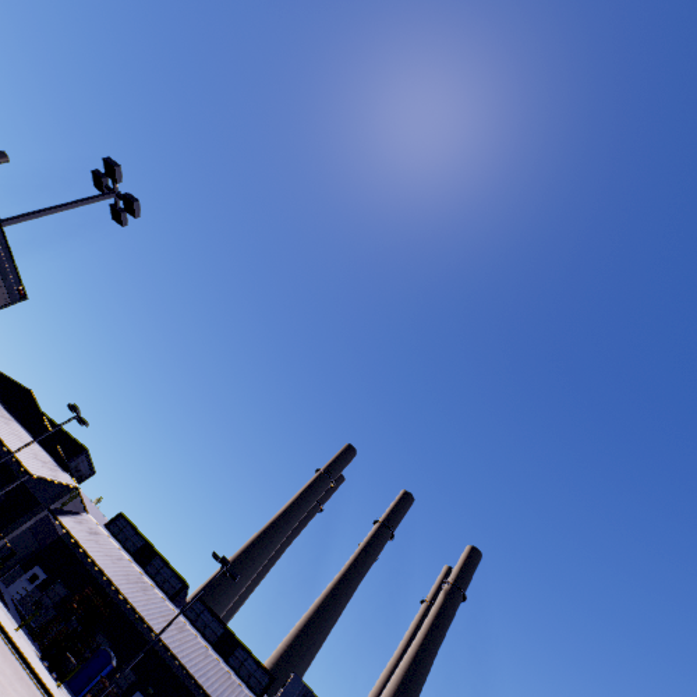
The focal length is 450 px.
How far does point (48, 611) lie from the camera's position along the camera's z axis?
1599 inches

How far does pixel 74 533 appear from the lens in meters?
39.8

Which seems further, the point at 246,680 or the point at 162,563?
the point at 162,563

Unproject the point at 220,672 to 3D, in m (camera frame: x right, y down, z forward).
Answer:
(-10.40, 26.60, 39.08)

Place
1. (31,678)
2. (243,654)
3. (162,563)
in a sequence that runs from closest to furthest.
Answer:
(31,678), (243,654), (162,563)

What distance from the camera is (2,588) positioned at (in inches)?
1437

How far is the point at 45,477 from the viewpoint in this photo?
37.5 m

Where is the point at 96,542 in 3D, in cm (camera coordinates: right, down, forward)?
(-2221, 1704, 4171)

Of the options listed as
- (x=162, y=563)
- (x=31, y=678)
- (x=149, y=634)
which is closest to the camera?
(x=31, y=678)

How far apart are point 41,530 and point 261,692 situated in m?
24.4

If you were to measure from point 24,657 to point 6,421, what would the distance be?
82.6 feet

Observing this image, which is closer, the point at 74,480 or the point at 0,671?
the point at 0,671

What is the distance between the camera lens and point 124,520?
162 feet

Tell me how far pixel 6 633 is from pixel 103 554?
60.4ft

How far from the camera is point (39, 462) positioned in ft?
129

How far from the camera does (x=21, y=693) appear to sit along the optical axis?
1779cm

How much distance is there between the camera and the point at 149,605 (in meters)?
39.3

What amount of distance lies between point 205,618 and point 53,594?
13406 mm

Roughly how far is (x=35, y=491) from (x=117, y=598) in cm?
1202

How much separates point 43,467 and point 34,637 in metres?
12.2

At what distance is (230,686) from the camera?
126ft

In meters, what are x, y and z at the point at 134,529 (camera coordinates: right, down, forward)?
(-22.27, 18.66, 48.98)
